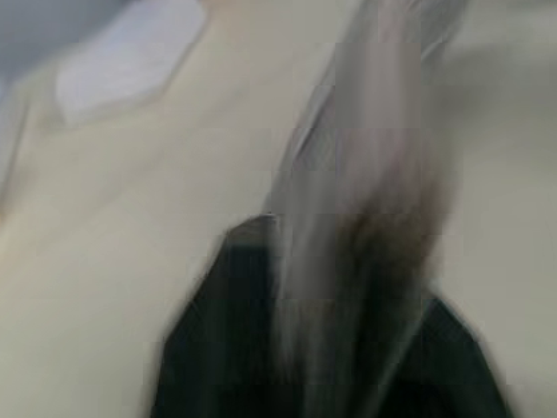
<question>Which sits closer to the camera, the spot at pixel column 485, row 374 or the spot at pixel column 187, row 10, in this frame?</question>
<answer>the spot at pixel column 485, row 374</answer>
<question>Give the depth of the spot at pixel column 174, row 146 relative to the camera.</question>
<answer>roughly 12.0 inches</answer>
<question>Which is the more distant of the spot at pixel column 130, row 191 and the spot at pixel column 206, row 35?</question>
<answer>the spot at pixel column 206, row 35</answer>
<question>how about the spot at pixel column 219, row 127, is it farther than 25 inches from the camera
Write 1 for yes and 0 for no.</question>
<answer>0</answer>
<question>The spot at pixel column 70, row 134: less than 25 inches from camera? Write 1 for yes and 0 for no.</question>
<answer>1</answer>
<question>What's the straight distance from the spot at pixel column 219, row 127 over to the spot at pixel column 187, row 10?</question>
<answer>roughly 8.0 inches</answer>
